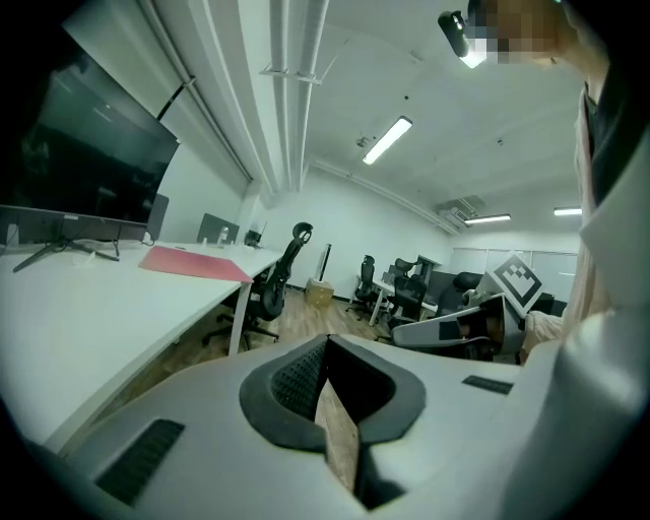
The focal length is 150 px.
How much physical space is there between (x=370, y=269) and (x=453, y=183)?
2952 millimetres

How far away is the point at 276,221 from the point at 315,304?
1902 mm

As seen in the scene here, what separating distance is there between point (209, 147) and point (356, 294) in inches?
120.62

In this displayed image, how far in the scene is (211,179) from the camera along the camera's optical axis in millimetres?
1231

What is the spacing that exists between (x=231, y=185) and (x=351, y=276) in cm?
297.7

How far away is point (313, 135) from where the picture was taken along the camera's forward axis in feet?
8.494

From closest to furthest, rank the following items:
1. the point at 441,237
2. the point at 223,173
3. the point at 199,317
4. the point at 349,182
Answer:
the point at 199,317 < the point at 223,173 < the point at 349,182 < the point at 441,237

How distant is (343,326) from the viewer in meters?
2.260

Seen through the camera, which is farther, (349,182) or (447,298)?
(349,182)

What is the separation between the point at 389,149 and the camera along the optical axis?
2.528 metres

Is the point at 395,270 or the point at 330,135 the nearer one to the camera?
the point at 330,135

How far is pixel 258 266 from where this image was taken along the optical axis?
100.9 cm

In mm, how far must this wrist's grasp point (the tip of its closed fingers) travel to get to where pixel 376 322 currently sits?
3033

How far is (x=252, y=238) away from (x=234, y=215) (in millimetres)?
504

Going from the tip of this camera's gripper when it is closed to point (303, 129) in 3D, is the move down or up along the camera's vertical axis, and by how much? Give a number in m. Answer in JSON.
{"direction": "up", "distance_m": 1.292}

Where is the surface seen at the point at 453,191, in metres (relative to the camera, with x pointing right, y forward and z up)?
(3.254, 3.071, 1.734)

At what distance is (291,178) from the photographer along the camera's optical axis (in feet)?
7.994

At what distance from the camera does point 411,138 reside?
2075 mm

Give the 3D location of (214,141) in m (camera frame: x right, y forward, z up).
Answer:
(-1.030, 1.023, 1.089)

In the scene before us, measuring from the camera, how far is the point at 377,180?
3494mm

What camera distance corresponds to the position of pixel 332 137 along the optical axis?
2563 millimetres

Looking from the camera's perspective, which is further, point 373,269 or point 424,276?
point 424,276

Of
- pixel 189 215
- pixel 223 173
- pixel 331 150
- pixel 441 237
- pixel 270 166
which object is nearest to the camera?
pixel 189 215

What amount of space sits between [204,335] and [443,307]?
80.90 inches

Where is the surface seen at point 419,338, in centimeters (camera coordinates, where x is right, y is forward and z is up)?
(9.9, 13.7, -8.5)

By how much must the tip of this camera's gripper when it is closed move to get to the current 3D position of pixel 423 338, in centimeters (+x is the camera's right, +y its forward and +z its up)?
(9.4, 2.6, -3.1)

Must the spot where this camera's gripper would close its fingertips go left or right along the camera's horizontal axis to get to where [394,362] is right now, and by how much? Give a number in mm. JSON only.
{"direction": "right", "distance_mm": 24}
